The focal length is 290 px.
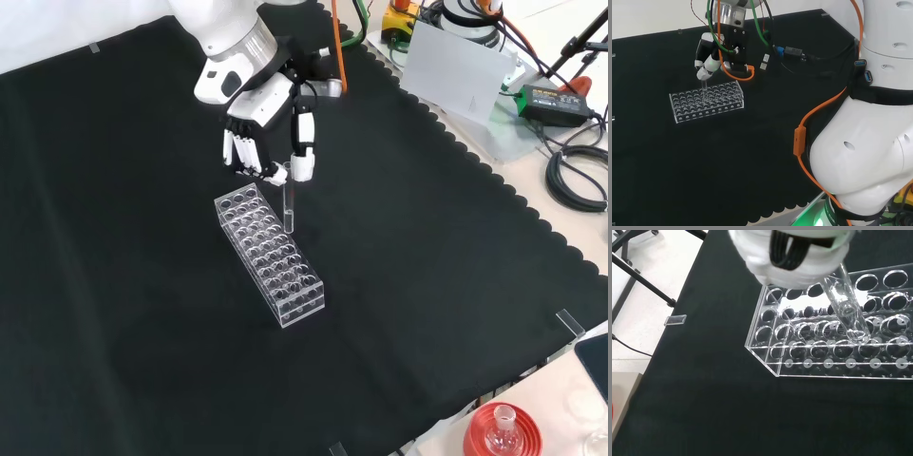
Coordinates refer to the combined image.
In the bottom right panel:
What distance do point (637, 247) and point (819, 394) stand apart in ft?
9.666

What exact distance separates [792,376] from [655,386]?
8.84 inches

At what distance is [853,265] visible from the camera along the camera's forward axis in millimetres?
371

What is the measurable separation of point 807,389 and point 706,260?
13.72 inches

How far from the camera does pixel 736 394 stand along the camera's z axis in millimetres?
356

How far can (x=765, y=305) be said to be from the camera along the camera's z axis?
1.008 feet

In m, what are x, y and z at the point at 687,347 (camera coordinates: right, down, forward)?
(-0.119, 0.006, 0.447)

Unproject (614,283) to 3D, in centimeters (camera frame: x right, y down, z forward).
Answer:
(-126.8, -50.9, 246.4)

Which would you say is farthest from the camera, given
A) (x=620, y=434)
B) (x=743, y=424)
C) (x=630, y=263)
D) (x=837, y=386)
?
(x=630, y=263)

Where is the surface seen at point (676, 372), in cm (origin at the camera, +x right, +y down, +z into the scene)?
(-12.9, 4.4, 42.8)

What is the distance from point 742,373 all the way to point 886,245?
0.242m

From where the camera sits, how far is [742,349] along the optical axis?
389mm

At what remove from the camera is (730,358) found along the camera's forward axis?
390 millimetres

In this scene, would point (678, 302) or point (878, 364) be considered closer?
point (878, 364)

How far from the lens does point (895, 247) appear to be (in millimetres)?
354

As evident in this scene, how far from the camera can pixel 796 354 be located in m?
0.328

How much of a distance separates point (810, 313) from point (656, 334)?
1.731 meters

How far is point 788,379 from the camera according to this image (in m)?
0.330

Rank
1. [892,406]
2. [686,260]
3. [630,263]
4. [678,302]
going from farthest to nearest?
[630,263], [686,260], [678,302], [892,406]

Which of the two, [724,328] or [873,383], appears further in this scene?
[724,328]

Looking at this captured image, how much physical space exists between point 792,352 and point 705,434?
5.68 inches

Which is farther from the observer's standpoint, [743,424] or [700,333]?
[700,333]

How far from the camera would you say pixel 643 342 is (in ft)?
6.240
